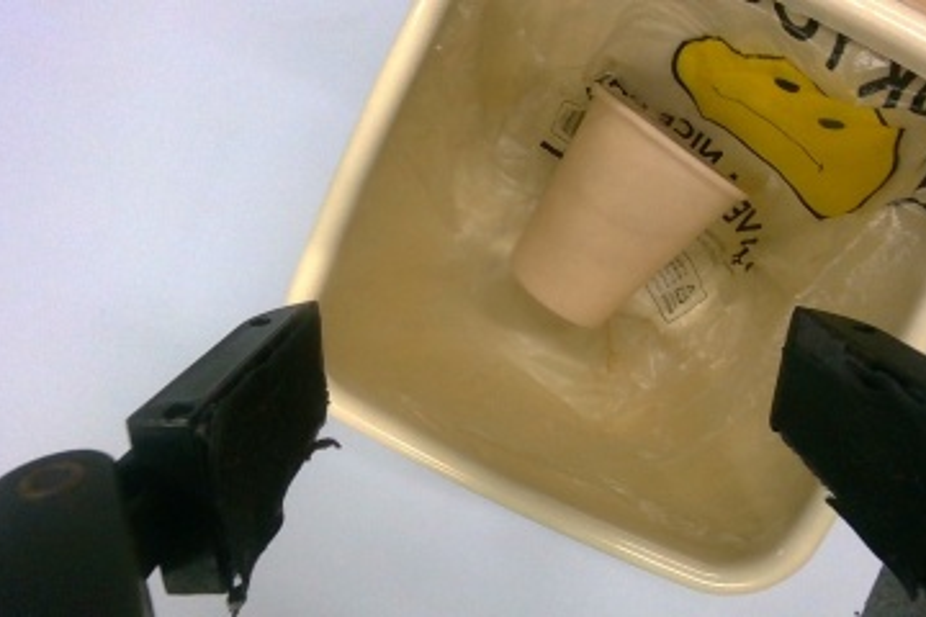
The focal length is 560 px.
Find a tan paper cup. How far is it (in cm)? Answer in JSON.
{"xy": [636, 196], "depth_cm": 20.7}
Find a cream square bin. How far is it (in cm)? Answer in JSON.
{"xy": [909, 34], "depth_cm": 13.8}
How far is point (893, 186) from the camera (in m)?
0.17
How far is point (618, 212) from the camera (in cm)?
21.2
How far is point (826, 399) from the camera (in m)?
0.08
